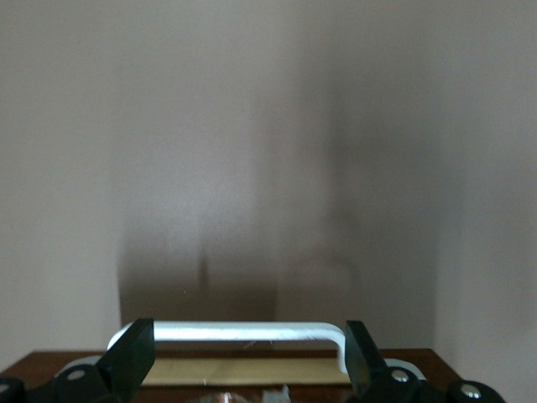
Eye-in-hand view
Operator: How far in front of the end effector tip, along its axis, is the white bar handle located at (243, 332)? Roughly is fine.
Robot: 6 centimeters.
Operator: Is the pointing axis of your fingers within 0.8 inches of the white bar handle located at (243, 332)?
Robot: Nope.
